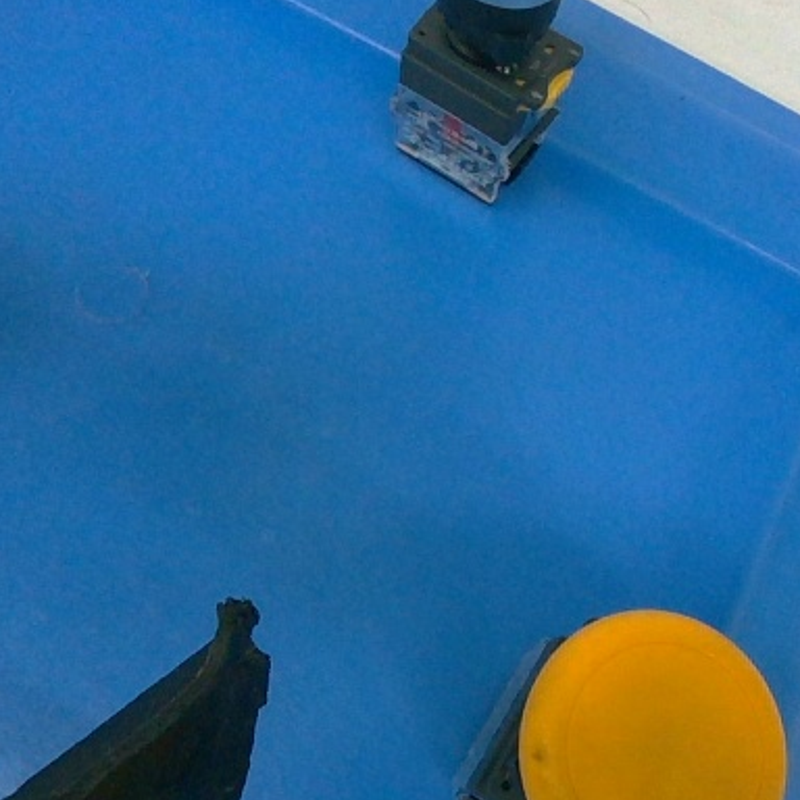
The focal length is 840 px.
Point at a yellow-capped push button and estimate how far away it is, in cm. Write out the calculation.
Position in the image: (653, 755)
Edges: (519, 757), (786, 757)
Apparent size = 786 - 519 = 267 px
Real size ≈ 3.7 cm
Distance = focal length · real size / apparent size = 840 · 3.7 / 267 = 11.6 cm
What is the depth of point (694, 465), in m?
0.21
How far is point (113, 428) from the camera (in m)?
0.19
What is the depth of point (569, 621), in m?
0.19
